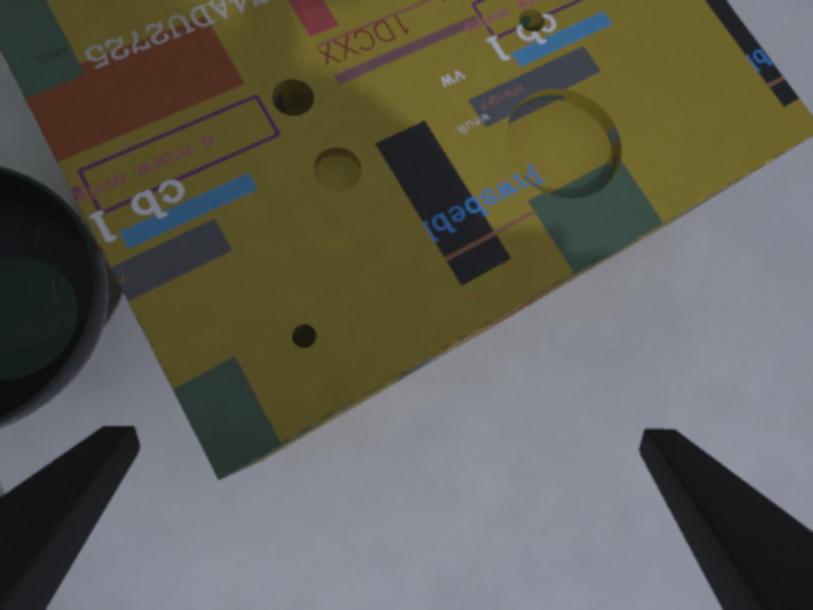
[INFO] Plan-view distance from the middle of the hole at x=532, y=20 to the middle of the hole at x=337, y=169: 0.080 meters
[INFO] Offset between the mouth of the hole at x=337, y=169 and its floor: 0.004 meters
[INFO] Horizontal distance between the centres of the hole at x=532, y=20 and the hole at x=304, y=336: 0.120 meters
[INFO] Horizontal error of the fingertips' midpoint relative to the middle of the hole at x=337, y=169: 0.073 meters
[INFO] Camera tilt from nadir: 14°
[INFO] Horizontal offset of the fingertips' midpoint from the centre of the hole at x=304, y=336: 0.032 meters
